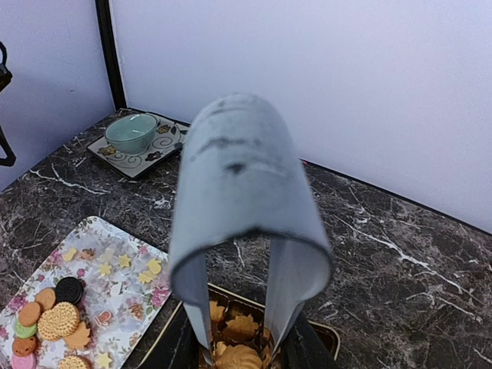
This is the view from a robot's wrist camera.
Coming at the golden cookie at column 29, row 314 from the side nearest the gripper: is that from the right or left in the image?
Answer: right
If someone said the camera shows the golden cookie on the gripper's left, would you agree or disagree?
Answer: agree
